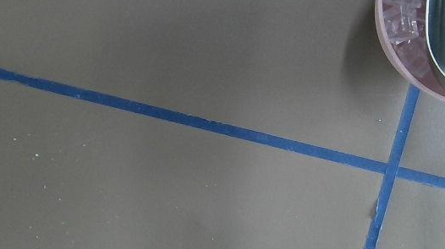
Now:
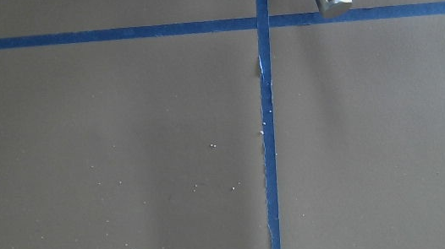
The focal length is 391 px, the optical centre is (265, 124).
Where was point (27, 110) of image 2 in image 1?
[134, 178]
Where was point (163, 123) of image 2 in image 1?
[267, 232]
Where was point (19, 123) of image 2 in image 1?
[122, 188]
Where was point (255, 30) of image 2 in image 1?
[382, 175]
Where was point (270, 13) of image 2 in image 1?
[400, 164]
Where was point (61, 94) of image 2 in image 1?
[174, 173]
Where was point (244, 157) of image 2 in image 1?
out of view
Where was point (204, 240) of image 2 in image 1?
out of view
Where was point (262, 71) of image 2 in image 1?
[376, 214]
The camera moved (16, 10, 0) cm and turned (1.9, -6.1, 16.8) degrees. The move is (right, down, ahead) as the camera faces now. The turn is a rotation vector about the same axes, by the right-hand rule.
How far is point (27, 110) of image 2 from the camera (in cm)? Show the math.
Match in image 1: (134, 178)
Lens distortion: small
With the camera's turn undone = (134, 178) rotated by (-1.9, 6.1, -16.8) degrees = (200, 218)
Disparity in x = 200 − 27 = 173 px
Pixels from centre = 200 − 265 = -65 px
Depth = (focal length × move right − pixels from centre × move ahead) / disparity = (391 × 16 − (-65) × 0) / 173 = (6256 − 0) / 173 = 6256 / 173 = 36.2 cm
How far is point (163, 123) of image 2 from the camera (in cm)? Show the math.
Match in image 1: (267, 232)
Lens distortion: small
With the camera's turn undone = (267, 232) rotated by (-1.9, 6.1, -16.8) degrees = (342, 236)
Disparity in x = 342 − 163 = 179 px
Pixels from centre = 342 − 265 = 77 px
Depth = (focal length × move right − pixels from centre × move ahead) / disparity = (391 × 16 − 77 × 0) / 179 = (6256 − 0) / 179 = 6256 / 179 = 34.9 cm
